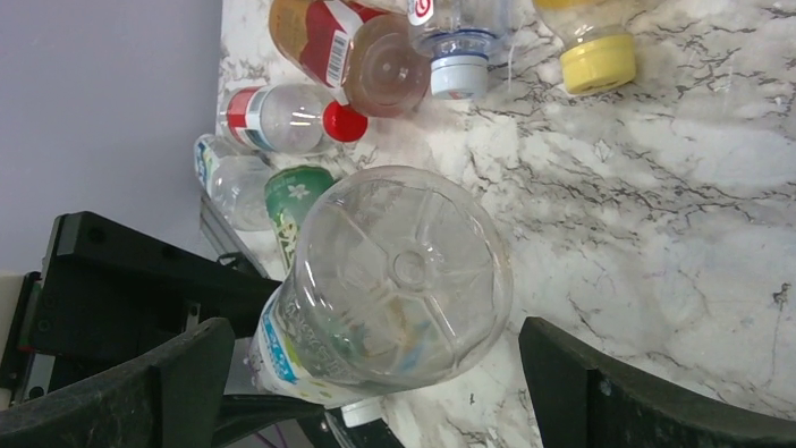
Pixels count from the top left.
Sliding the red cap seen at column 340, row 121 over to the yellow bottle would move it in the image in this vertical direction: up.
If the red cap seen at column 340, row 121 were picked up and set down at the yellow bottle, it would have traveled across the image to the right.
versus the yellow bottle, the red cap seen at column 340, row 121 in camera depth: farther
